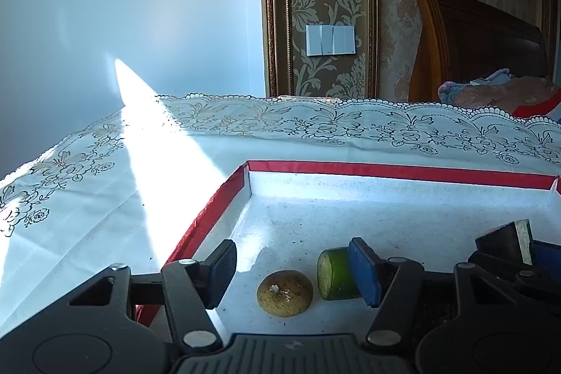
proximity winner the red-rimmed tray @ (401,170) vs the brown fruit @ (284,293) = the brown fruit
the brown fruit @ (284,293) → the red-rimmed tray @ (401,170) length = 0.156 m
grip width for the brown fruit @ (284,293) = 0.031 m
